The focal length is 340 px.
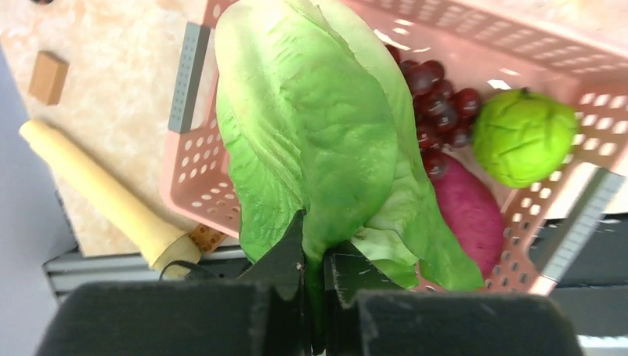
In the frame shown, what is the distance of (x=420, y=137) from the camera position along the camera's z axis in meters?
0.245

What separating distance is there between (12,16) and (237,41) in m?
0.366

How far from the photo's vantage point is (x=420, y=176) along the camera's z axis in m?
0.126

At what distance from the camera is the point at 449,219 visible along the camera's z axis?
26.4 cm

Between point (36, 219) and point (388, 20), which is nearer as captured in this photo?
point (388, 20)

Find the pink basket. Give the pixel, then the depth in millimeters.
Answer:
(185,195), 288 millimeters

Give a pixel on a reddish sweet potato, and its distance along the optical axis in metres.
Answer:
(469, 213), 0.259 metres

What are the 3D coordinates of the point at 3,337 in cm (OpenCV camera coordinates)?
(-35.9, 18.4, 39.3)

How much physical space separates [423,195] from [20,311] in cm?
51.6

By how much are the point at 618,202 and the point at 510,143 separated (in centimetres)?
14.0

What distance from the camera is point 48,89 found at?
0.356 metres

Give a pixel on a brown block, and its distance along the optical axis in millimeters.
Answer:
(48,78), 352 millimeters

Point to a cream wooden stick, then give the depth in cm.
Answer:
[99,190], 35.9 cm

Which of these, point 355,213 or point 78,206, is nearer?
point 355,213

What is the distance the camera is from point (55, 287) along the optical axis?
449 millimetres

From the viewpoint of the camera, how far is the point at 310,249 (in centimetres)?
9.8

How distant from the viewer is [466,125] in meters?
0.253

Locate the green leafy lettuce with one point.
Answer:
(317, 123)

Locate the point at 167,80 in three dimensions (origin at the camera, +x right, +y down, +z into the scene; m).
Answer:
(-0.146, -0.097, 0.336)

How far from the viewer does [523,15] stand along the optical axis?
0.189 meters

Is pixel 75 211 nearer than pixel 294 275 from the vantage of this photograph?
No

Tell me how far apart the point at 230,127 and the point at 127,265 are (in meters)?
0.351

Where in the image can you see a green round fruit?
(523, 134)
